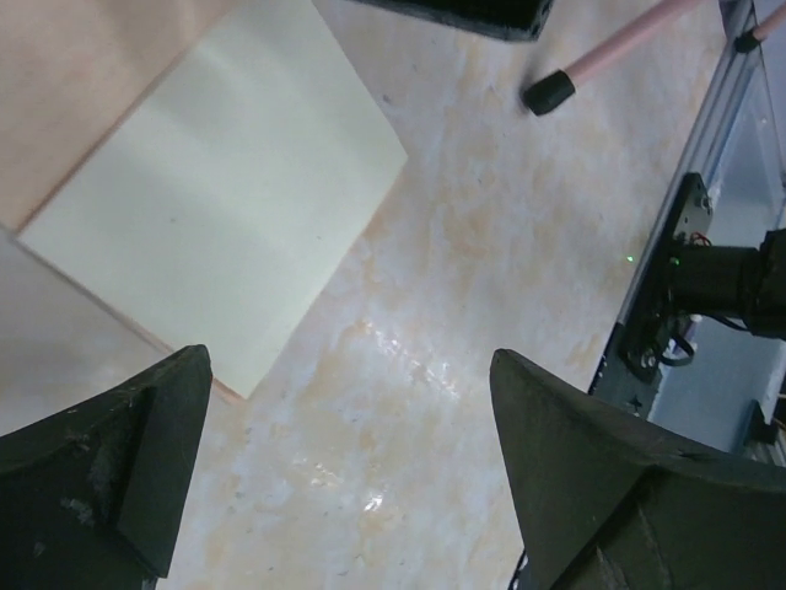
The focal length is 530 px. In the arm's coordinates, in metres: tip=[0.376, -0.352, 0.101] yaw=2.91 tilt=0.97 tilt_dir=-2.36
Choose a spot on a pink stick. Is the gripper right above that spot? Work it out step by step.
Pink stick: at (631, 36)
Spot straight below the gripper: (221, 327)
Gap right in the image: about 0.226 m
Gap up in the image: about 0.151 m
Image right, in the arm's axes = (cos(yaw), sin(yaw)) = (cos(2.91), sin(2.91)) = (-0.973, 0.230)
Image up, in the arm's axes = (-sin(yaw), cos(yaw)) = (-0.230, -0.973)
Move = gap right * image right + gap up * image up = 0.226 * (-0.973, 0.230) + 0.151 * (-0.230, -0.973) = (-0.255, -0.095) m
New position = tip + move = (0.376, -0.352) + (-0.255, -0.095) = (0.121, -0.447) m
Distance to move = sqrt((-0.255)^2 + (-0.095)^2) = 0.272 m
Lined up (within 0.02 m)? 0.272 >= 0.02, so no
